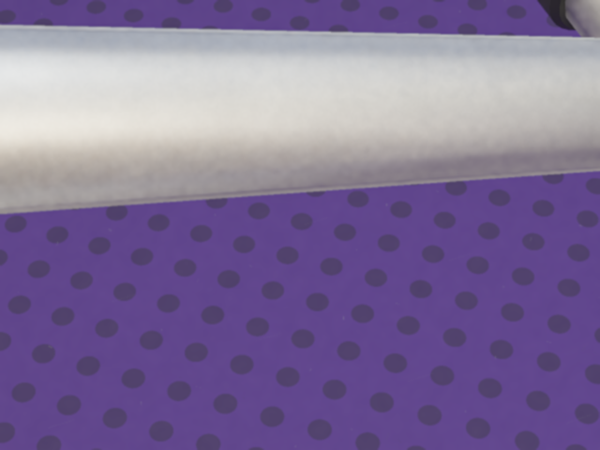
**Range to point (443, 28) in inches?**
About 79.0 inches.

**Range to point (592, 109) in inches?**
About 21.1 inches.

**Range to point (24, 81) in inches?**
About 15.2 inches.

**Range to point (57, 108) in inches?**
About 15.4 inches.

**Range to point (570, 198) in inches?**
About 72.0 inches.

